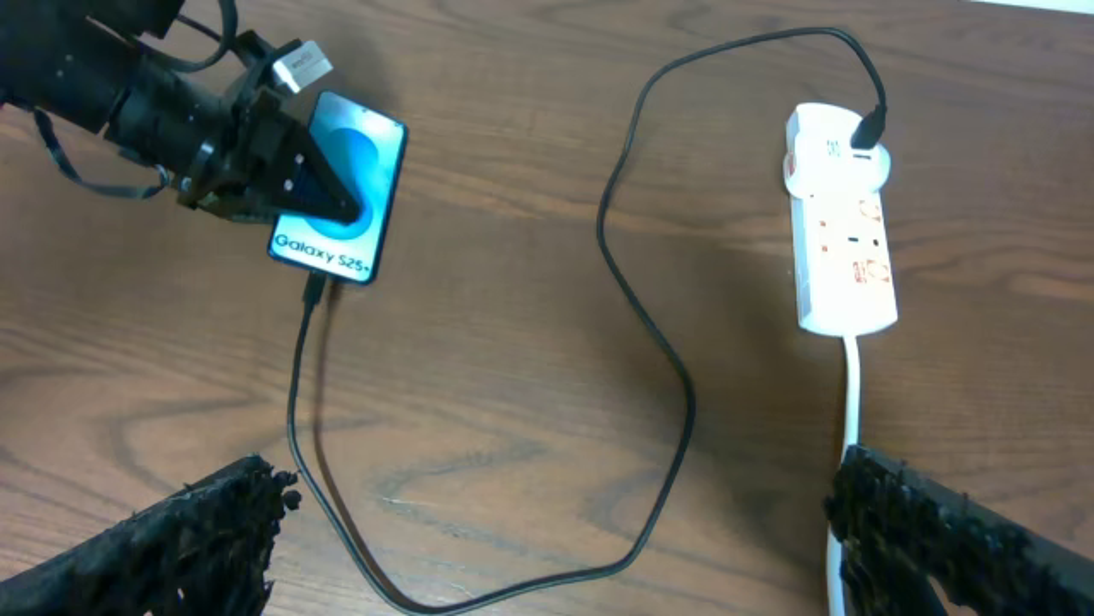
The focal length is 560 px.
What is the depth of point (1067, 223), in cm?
45.1
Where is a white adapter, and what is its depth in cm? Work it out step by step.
Position in the image: (838, 173)
Edges: (793, 221), (883, 217)
Size in the image = sqrt((883 - 793)^2 + (221 - 217)^2) = 90 px
True size ≈ 6.8 cm
Distance = focal length * true size / size in the image = 560 * 6.8 / 90 = 42.3 cm
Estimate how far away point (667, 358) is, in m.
0.398
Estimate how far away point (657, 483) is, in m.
0.361
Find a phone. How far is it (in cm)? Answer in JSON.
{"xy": [359, 136], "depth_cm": 44.2}
